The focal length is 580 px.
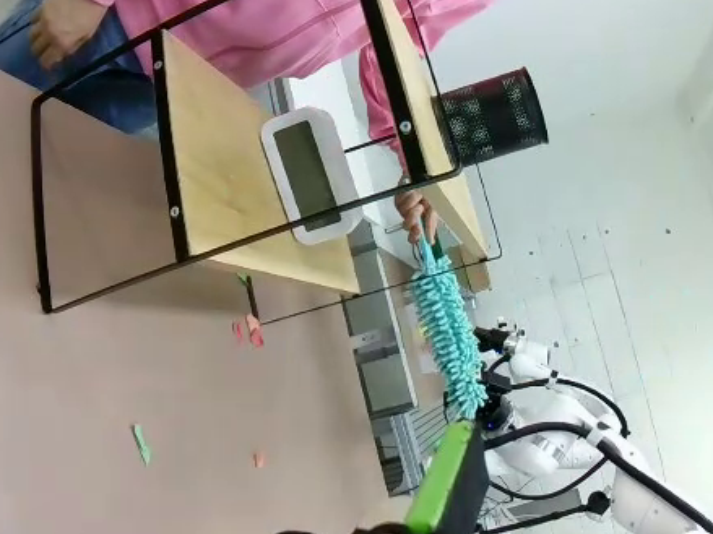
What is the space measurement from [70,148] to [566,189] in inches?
131.00

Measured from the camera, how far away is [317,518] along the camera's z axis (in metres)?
0.826

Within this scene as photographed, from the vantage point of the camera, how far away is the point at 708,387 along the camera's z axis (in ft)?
10.020

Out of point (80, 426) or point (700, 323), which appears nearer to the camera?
point (80, 426)

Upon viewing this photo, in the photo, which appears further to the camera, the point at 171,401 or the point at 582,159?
the point at 582,159

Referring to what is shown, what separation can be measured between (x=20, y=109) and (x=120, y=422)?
1.044 feet

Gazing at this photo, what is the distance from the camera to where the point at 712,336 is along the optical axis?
10.157ft

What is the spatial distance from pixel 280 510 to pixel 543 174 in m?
3.168

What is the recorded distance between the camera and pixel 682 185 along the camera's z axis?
3.285m

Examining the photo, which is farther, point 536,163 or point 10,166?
point 536,163

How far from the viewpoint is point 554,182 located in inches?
136.91

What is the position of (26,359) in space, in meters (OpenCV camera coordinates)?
(-0.277, 0.074, 0.436)

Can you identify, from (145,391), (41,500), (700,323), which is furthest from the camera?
(700,323)

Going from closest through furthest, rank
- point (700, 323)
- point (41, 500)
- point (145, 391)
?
point (41, 500) < point (145, 391) < point (700, 323)

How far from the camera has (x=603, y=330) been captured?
3.255 metres

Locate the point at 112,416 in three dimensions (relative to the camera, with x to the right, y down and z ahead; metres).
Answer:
(-0.235, 0.140, 0.517)

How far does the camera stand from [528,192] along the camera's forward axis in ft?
11.493

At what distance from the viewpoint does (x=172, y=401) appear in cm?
61.8

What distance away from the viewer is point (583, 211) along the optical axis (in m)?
3.408

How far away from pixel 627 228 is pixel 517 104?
314.1cm

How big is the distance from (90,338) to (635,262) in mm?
3387

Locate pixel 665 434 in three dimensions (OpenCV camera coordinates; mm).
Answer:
(1836, 998, 3070)

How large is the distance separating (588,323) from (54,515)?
330.8cm
